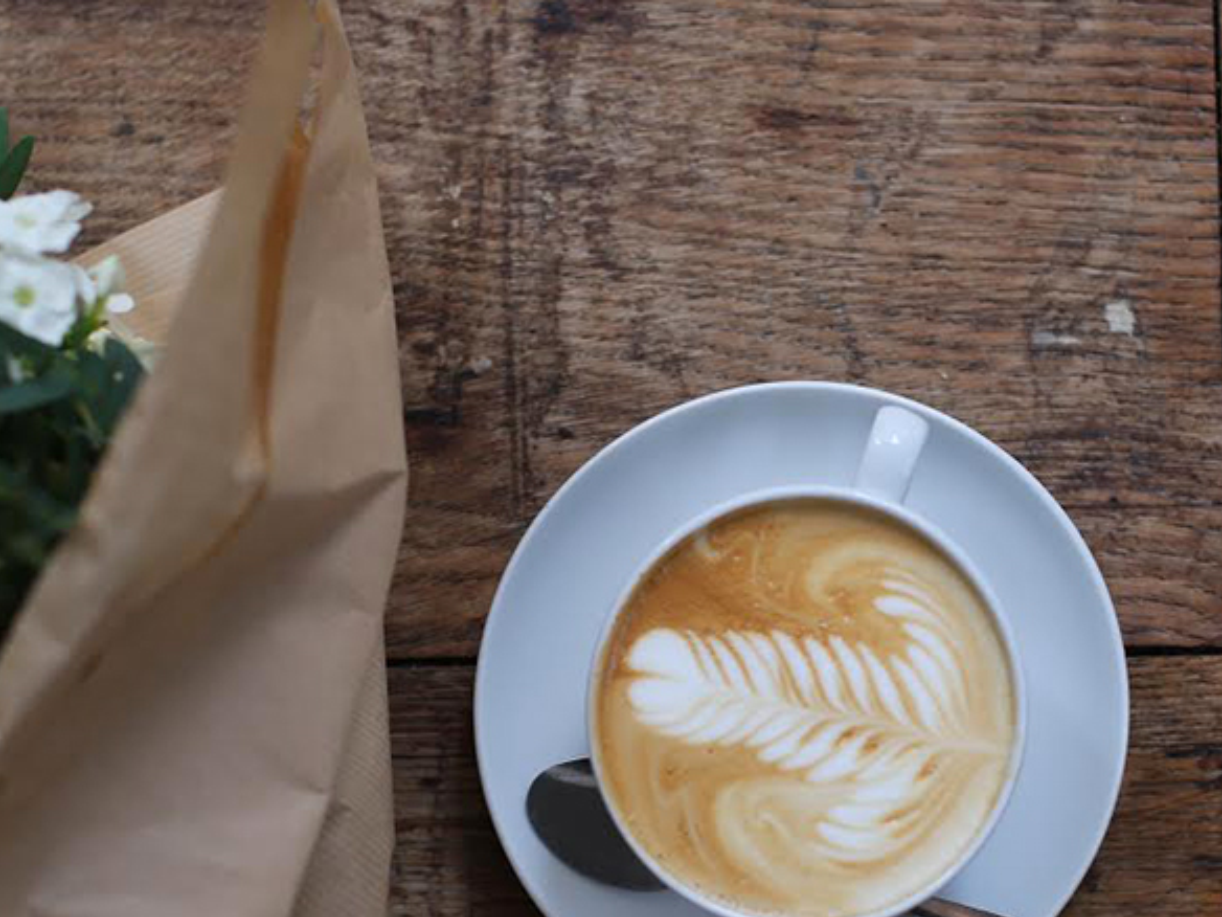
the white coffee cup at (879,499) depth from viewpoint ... 50 centimetres
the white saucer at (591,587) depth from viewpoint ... 53 centimetres
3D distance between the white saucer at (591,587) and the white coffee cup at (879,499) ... 8 centimetres
